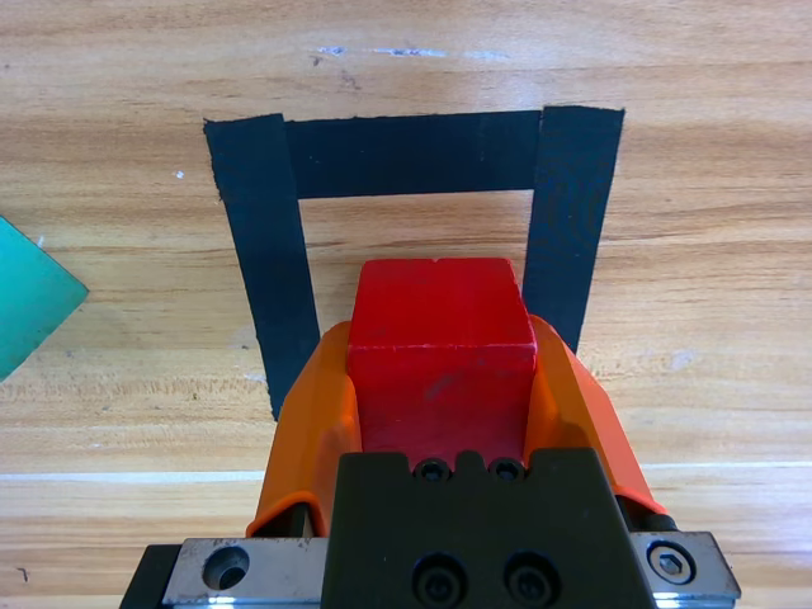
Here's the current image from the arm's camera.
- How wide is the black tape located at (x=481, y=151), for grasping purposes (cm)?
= 2
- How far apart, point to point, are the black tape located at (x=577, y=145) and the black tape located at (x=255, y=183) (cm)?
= 8
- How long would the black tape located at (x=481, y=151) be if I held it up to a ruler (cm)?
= 6
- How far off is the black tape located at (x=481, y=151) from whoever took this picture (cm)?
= 13
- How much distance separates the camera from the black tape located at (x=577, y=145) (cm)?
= 12
